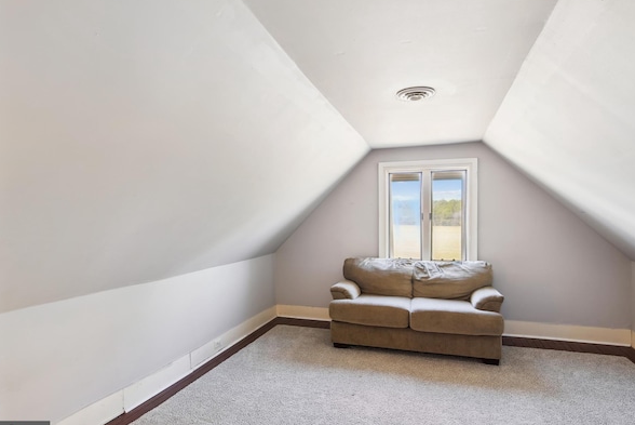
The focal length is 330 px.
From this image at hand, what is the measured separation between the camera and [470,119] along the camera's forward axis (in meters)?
2.86

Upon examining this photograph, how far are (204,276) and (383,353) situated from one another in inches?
73.9

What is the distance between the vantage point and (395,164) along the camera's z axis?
4041 millimetres

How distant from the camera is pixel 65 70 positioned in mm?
1017

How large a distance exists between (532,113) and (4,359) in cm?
329

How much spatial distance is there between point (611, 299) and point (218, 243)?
154 inches

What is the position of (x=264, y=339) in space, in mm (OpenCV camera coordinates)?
(-580, 1380, 3645)

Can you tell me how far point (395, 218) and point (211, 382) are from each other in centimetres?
268

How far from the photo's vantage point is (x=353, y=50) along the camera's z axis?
64.1 inches

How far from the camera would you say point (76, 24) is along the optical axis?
3.08 ft

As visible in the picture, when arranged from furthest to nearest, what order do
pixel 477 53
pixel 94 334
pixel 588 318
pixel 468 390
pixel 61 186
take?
pixel 588 318 → pixel 468 390 → pixel 94 334 → pixel 477 53 → pixel 61 186

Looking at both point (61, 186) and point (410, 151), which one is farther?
point (410, 151)

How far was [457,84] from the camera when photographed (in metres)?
2.07

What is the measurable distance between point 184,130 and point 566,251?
12.6ft

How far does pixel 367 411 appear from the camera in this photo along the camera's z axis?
2.28 m

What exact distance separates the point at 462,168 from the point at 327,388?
2774mm

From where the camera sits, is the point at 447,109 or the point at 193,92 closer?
the point at 193,92

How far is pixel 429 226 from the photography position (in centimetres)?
402

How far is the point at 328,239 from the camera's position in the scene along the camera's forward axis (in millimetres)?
4301

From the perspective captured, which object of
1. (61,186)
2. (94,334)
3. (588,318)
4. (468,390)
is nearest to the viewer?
(61,186)

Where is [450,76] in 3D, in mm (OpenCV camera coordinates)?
(772, -784, 1931)

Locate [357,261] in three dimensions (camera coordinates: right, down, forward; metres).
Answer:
(0.48, 0.58, 3.96)
